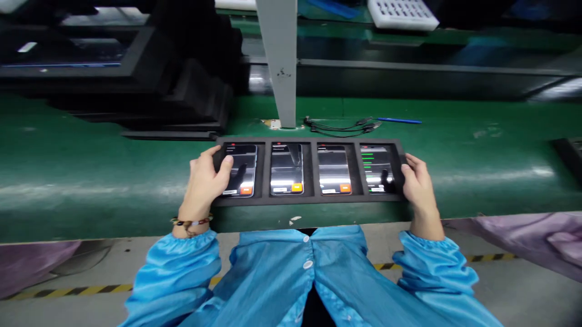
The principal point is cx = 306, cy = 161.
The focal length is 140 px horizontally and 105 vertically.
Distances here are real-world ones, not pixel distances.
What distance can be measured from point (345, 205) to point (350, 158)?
16.1 centimetres

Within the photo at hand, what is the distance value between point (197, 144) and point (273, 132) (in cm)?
21.1

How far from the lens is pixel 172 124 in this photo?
0.294 m

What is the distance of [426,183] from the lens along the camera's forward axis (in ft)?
1.019

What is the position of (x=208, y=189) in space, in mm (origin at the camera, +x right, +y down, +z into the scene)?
(-191, 72, 277)

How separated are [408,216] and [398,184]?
0.110 meters

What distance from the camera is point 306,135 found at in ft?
1.323

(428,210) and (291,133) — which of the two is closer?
(428,210)

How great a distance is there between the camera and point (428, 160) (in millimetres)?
426

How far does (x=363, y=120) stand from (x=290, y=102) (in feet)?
0.896

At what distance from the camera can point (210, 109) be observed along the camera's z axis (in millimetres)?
317

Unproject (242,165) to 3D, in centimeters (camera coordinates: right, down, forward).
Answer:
(-17.2, 1.3, 38.4)

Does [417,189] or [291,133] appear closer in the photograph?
[417,189]

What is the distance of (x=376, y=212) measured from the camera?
353 millimetres

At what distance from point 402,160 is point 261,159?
0.372m

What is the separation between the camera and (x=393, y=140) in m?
0.400

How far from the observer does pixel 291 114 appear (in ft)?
0.896

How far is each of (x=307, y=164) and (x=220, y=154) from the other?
0.718 feet

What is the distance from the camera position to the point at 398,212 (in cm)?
35.8

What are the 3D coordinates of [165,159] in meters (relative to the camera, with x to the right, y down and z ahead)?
(-0.364, -0.010, 0.366)
